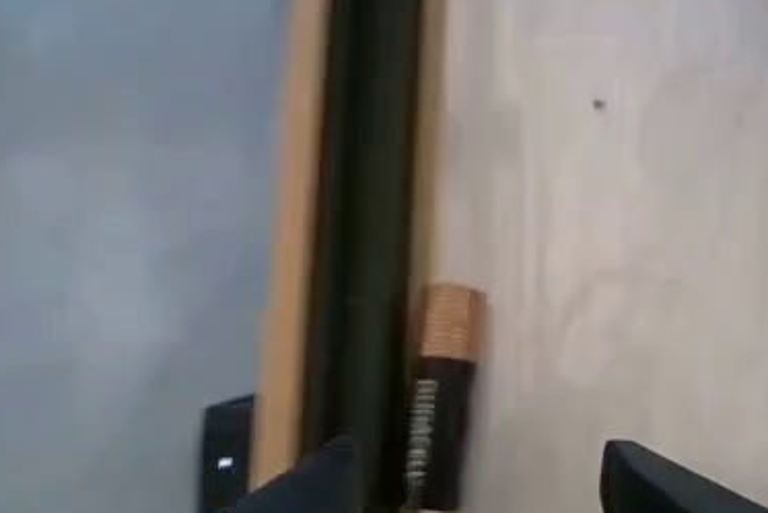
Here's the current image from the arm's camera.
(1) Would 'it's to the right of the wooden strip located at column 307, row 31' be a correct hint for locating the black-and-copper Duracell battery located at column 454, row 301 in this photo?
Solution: yes
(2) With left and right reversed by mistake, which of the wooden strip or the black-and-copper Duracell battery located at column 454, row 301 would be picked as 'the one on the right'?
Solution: the wooden strip
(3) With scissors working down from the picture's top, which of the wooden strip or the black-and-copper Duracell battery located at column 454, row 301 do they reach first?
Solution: the wooden strip
